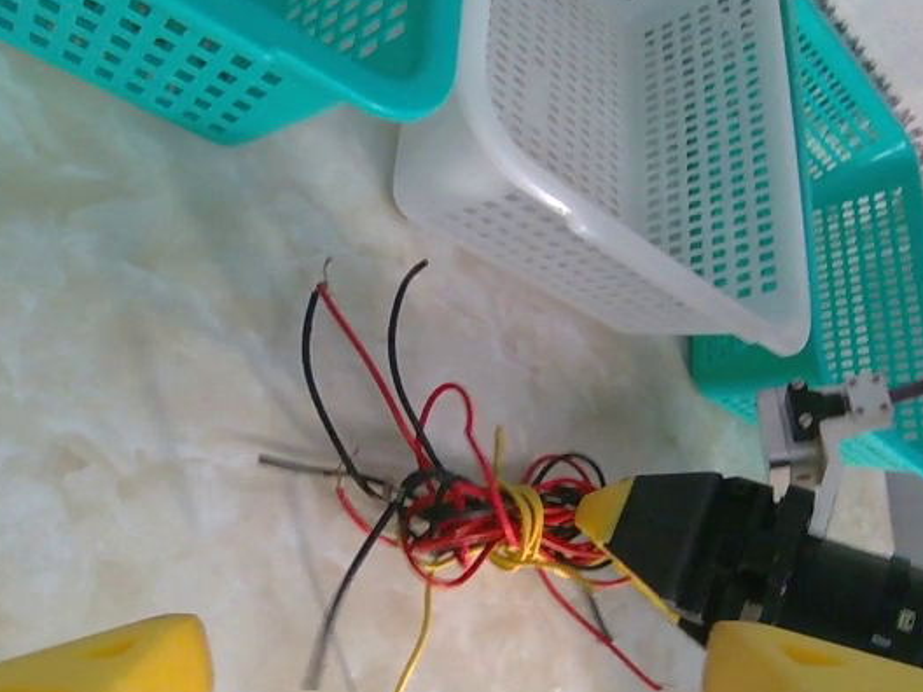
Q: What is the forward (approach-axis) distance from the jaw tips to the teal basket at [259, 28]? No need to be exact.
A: roughly 15 centimetres
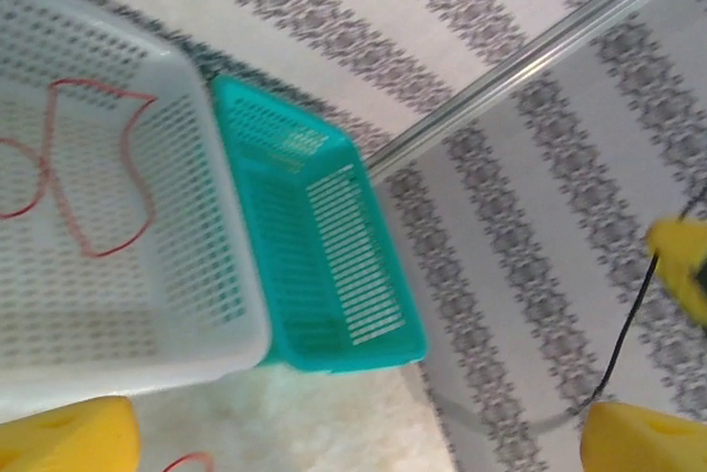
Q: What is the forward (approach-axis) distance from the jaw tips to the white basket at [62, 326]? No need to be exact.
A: roughly 26 centimetres
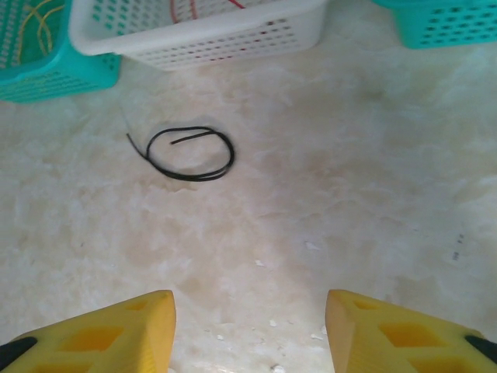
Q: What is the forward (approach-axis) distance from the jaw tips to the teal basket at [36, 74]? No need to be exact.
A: roughly 26 centimetres
